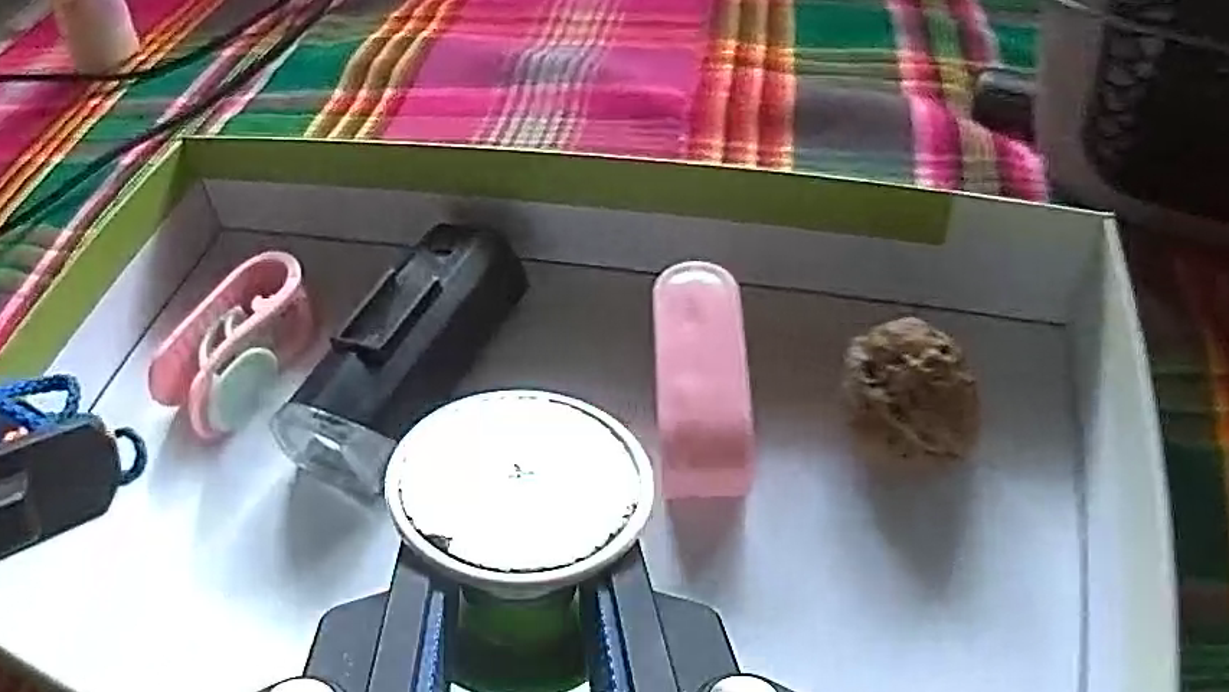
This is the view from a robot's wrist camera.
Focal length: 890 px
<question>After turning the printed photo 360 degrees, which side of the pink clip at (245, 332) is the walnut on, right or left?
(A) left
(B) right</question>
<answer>B</answer>
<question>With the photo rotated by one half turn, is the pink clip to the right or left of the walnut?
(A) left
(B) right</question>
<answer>B</answer>
